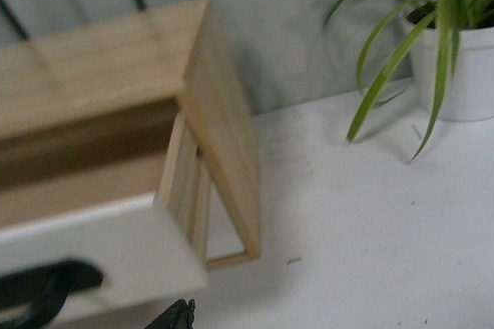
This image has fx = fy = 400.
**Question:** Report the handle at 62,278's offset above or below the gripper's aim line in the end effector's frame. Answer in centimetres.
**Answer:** The gripper should go 7.7 cm down.

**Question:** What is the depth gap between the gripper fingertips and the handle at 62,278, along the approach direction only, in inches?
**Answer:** Approximately 4.1 in.

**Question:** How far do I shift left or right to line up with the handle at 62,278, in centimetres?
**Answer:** Maybe 15.0 cm left.

